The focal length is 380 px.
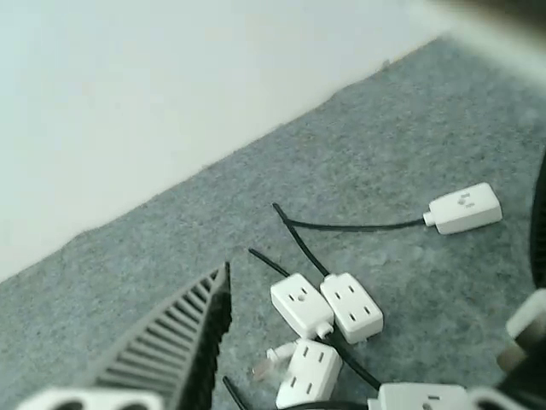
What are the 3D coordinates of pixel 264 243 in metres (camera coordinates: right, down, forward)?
(-0.006, 0.038, 0.382)

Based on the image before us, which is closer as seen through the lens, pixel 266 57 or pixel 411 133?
pixel 411 133

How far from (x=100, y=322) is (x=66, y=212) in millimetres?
169

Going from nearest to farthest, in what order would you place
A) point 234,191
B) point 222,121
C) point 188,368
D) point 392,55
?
1. point 188,368
2. point 234,191
3. point 222,121
4. point 392,55

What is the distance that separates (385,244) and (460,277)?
6.4cm

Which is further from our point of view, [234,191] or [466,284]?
[234,191]

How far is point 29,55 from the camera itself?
384mm

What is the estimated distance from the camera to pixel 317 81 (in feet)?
1.817

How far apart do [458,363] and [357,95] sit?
1.222 feet

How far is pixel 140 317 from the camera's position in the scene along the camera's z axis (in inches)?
14.28

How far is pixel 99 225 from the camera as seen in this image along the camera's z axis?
0.502 meters

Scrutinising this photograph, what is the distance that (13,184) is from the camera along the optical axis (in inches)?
17.05

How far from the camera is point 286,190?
16.85 inches

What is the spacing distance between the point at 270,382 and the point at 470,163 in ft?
0.879

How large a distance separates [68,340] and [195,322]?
0.345m

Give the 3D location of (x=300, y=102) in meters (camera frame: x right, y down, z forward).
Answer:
(0.044, -0.149, 0.558)

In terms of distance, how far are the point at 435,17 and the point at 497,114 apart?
0.277 meters

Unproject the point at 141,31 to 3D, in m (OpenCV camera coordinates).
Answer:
(-0.141, -0.190, 0.421)

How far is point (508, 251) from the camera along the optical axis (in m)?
0.292

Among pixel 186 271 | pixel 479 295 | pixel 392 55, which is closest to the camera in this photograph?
pixel 479 295

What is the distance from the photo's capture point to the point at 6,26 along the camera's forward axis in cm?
36.4

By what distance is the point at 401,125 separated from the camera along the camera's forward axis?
442 millimetres

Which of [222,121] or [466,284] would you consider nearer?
[466,284]
